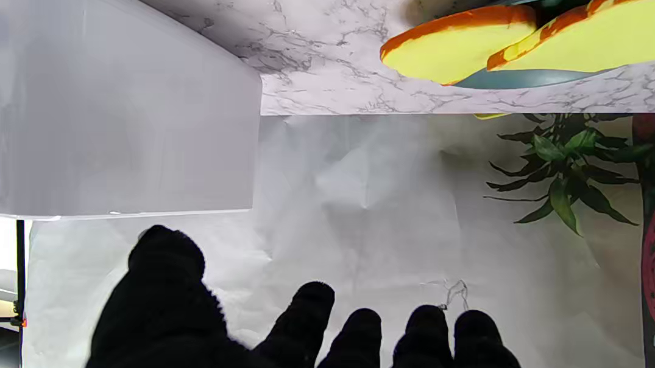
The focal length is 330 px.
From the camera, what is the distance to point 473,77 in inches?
13.15

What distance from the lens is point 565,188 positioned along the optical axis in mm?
743

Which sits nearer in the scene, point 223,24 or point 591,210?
point 223,24

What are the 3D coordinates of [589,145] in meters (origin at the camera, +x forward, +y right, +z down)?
(0.757, 0.608, -0.089)

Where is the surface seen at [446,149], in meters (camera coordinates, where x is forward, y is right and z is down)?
(0.847, 0.304, -0.087)

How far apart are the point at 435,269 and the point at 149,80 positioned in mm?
712

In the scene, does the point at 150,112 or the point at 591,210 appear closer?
the point at 150,112

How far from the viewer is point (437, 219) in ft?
2.658

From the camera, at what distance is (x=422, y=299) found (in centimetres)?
76.8

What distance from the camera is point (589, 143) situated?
29.85 inches

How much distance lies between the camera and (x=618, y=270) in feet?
2.252

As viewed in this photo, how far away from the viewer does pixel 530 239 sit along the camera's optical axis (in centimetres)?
73.3

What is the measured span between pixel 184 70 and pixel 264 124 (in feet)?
2.146

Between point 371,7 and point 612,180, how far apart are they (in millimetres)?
770

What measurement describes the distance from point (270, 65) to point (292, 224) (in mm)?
615

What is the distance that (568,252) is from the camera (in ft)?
2.326

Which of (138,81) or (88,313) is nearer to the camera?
(138,81)

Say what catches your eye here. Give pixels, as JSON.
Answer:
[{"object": "teal plate", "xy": [517, 78]}]
